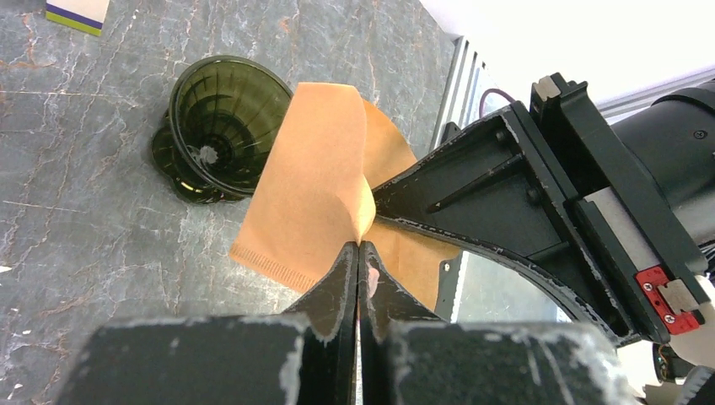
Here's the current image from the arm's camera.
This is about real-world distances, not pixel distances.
* **range the point at (x=620, y=325) to the point at (x=699, y=76):** 71.4 cm
* **the point at (x=620, y=325) distance from lens:** 12.3 cm
* **the point at (x=529, y=56) to the point at (x=579, y=286) dist:** 67.4 cm
* **farther from lens, the point at (x=579, y=286) or the point at (x=529, y=56):** the point at (x=529, y=56)
* **the point at (x=115, y=80) depth value:** 28.5 cm
* **d_depth(the point at (x=699, y=76), the point at (x=555, y=120)):** 46.0 cm
* **distance from camera to the point at (x=538, y=369):** 3.1 cm
